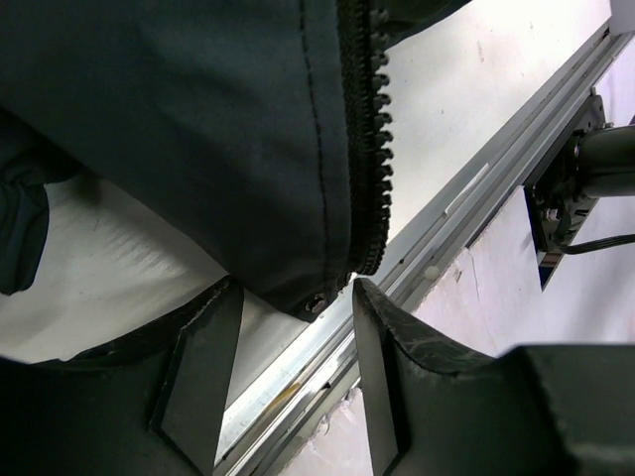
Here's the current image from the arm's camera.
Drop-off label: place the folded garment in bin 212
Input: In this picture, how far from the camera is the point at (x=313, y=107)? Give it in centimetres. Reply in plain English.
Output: 6.7 centimetres, roughly.
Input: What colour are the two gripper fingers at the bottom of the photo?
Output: Black
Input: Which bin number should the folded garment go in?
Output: Bin 212
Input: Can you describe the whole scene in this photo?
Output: A dark piece of fabric with a zip along its edge lies on a pale surface, with one corner between two black gripper fingers. A metallic edge runs diagonally along the side of the surface. Beyond it, a dark mechanical part with a cable can be seen over a pale, pinkish floor.
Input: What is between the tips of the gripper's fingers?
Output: The corner of a dark, zipped piece of fabric
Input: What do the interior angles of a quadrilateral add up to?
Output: The interior angles of a quadrilateral add up to 360 degrees.
